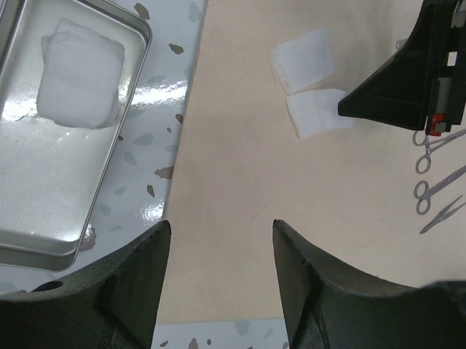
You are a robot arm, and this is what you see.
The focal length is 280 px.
distance, fingertips to the small silver rectangular metal tray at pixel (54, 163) (mm): 160
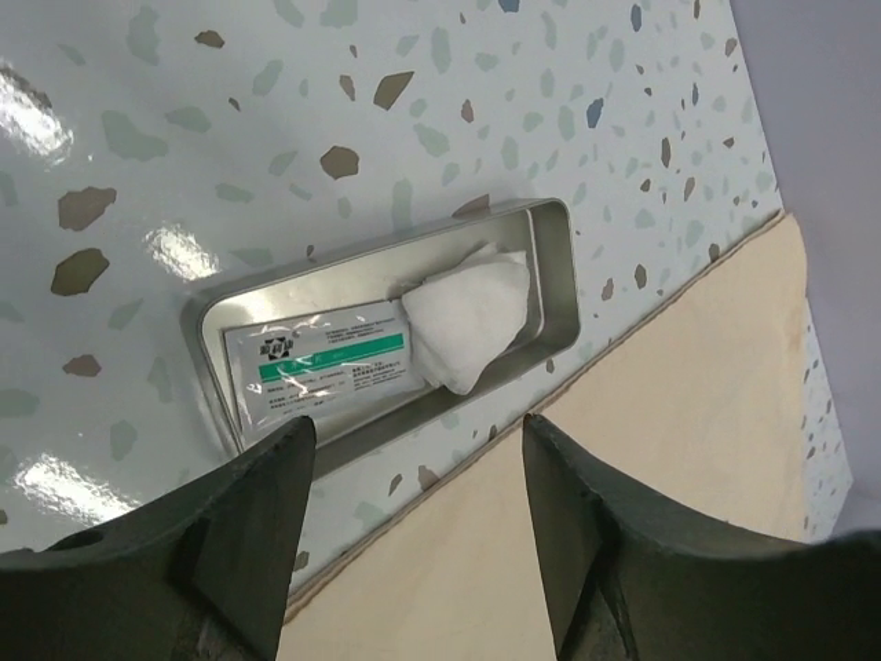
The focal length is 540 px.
distance, fingertips to the silver tray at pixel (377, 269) (mm): 127
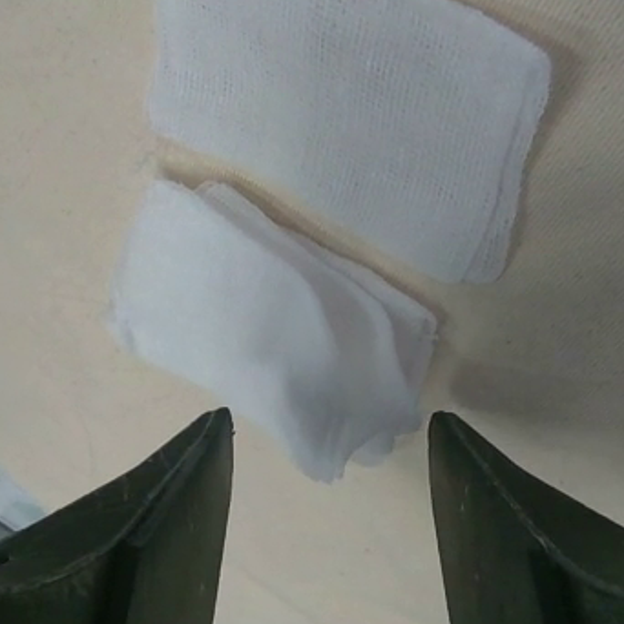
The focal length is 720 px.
distance, fingertips to the white gauze square at pixel (371, 97) (mm): 66
